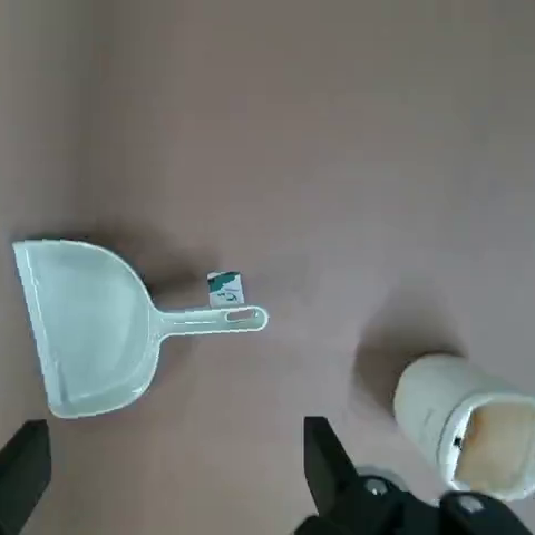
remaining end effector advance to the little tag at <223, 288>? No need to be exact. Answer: about 39 cm
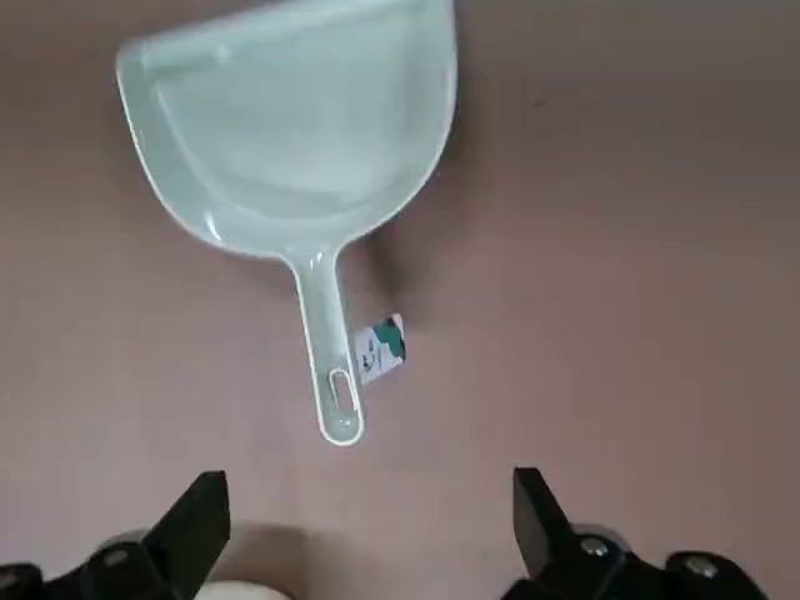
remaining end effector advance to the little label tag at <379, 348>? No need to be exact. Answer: about 22 cm
